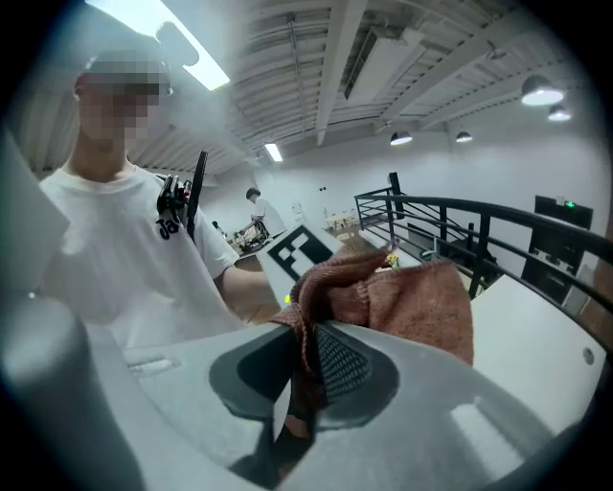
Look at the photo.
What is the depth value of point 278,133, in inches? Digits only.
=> 116.6
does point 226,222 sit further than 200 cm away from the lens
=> yes
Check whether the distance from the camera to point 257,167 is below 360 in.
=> yes
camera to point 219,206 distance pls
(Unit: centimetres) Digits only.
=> 431.0
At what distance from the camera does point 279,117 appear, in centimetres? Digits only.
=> 228.4
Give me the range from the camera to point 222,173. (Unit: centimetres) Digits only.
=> 392.9
